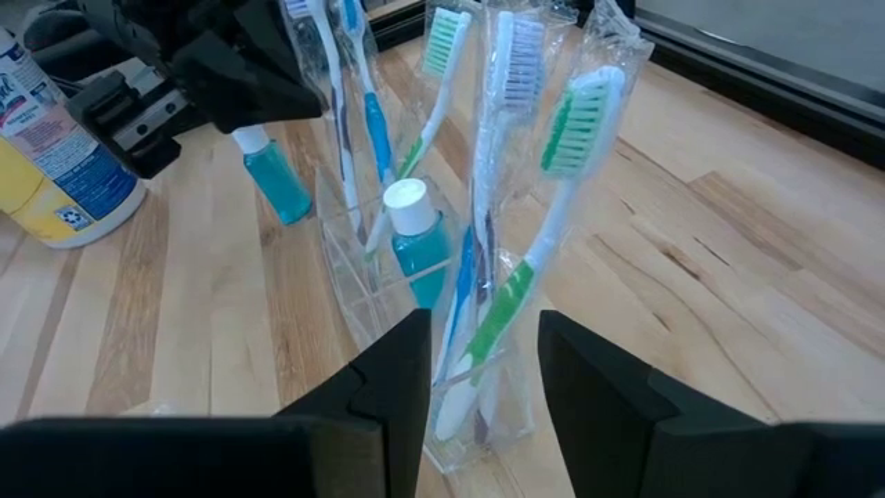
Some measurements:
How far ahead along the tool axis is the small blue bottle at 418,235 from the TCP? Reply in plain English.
The forward distance from the fingertips along the gripper's axis to the small blue bottle at 418,235 is 125 mm.
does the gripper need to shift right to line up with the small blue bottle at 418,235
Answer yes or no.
no
